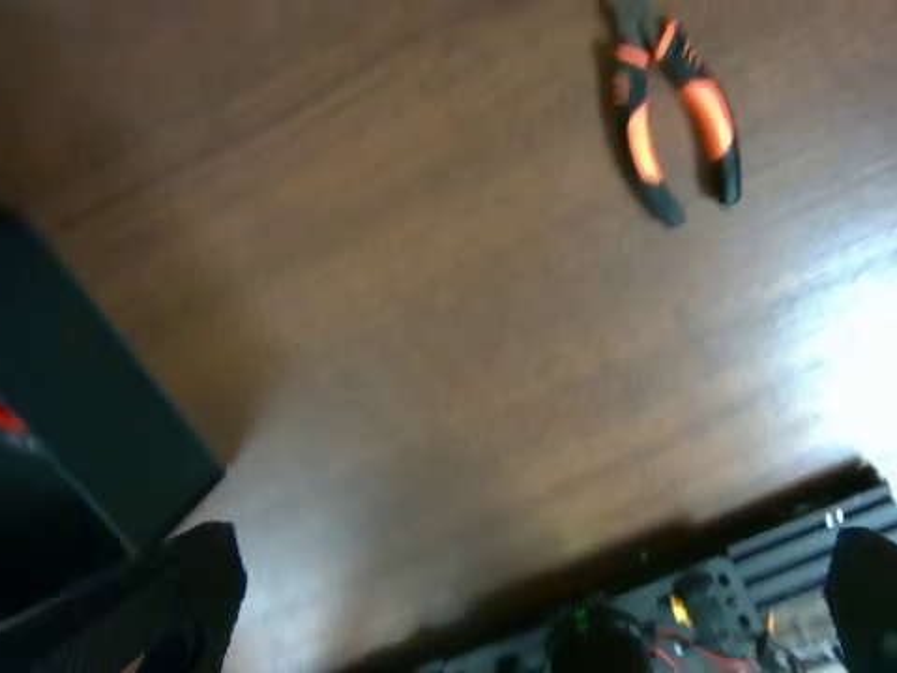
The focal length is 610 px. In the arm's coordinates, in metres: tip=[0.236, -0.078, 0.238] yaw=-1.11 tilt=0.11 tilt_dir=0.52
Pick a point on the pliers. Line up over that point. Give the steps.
Pliers: at (654, 42)
Where the gripper would land: (539, 254)
Gap right in the picture ≈ 0.052 m
Gap up in the picture ≈ 0.103 m
Picture right, in the arm's axes = (cos(yaw), sin(yaw)) = (cos(-1.11), sin(-1.11)) = (0.445, -0.896)
Picture up, in the arm's axes = (-sin(yaw), cos(yaw)) = (0.896, 0.445)
Move = gap right × picture right + gap up × picture up = 0.052 × (0.445, -0.896) + 0.103 × (0.896, 0.445) = (0.115, -0.001) m
Goal = tip + move = (0.236, -0.078) + (0.115, -0.001) = (0.351, -0.079) m
Distance to move = √(0.115² + (-0.001)²) = 0.115 m
Already lined up (within 0.02 m)? 0.115 ≥ 0.02, so no
